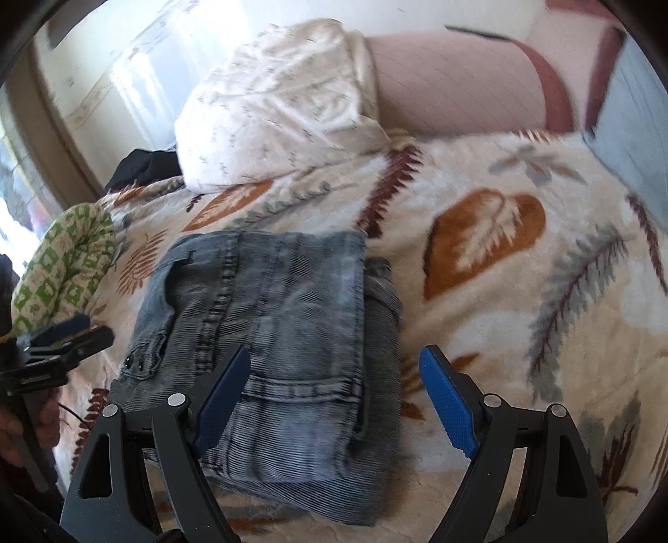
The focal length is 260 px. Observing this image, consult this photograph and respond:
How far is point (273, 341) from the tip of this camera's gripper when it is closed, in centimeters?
3.8

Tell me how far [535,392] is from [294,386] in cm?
15.0

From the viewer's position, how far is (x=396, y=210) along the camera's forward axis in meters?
0.254

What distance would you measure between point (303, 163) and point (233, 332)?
306mm

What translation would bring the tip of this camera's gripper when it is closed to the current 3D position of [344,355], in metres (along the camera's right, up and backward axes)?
(0.005, -0.004, -0.001)

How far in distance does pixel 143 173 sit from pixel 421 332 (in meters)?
0.690

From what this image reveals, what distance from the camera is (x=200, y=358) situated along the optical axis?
0.452ft

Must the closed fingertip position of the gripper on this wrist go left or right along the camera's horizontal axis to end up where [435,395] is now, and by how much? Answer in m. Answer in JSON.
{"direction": "right", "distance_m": 0.041}

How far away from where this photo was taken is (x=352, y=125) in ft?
0.997

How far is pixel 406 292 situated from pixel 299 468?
5.73 inches

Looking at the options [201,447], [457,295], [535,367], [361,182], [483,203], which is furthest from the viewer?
[361,182]

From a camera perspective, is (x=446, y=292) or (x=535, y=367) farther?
(x=446, y=292)

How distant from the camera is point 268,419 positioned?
116 millimetres

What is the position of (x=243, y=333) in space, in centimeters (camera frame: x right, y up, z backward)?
(-5.5, -3.4, -15.1)

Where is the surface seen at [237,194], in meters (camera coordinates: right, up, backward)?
(-0.161, 0.145, -0.400)

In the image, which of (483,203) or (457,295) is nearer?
(457,295)

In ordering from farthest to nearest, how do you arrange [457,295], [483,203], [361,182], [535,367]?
[361,182] → [483,203] → [457,295] → [535,367]

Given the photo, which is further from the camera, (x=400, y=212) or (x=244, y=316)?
(x=400, y=212)

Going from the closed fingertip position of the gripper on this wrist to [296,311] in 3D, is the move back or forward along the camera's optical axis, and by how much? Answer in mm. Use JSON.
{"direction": "forward", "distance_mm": 27}

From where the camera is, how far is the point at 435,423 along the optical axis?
0.124m

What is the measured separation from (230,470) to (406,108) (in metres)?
0.507

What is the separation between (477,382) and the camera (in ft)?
0.437

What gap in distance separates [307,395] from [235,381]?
41 millimetres

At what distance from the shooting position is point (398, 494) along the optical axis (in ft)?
0.337

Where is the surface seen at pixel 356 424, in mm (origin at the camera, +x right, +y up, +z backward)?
(12, -71, -111)

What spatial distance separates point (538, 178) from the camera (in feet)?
0.762

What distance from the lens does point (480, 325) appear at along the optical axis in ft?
0.515
